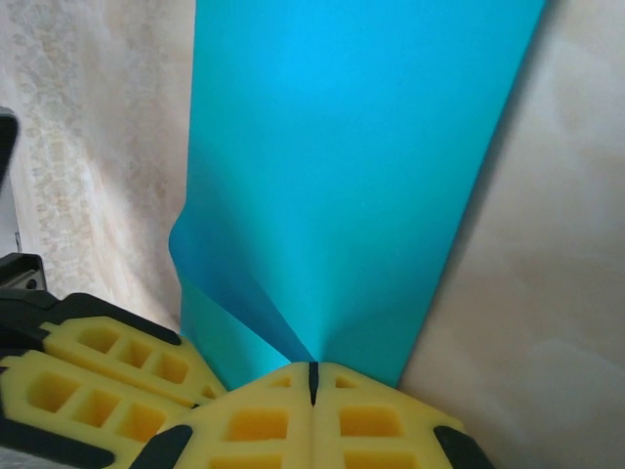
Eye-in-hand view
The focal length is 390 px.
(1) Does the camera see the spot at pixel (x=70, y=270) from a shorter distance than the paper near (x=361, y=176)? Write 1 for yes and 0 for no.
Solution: 0
